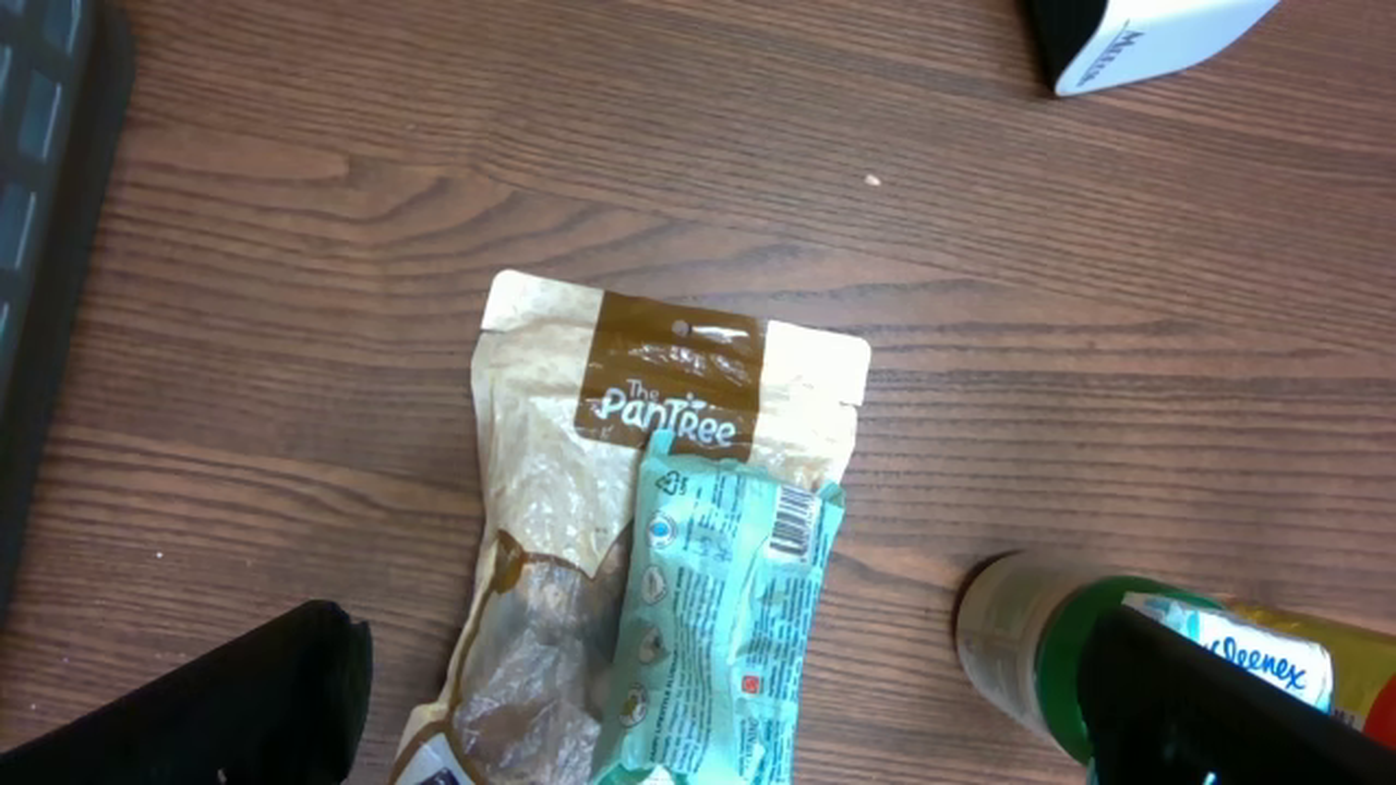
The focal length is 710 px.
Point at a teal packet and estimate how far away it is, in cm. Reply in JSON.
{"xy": [720, 620], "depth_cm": 23.8}
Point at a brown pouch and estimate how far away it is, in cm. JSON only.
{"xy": [653, 404], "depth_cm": 27.3}
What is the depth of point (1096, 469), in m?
0.31
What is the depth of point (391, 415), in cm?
27.9
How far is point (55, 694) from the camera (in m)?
0.26
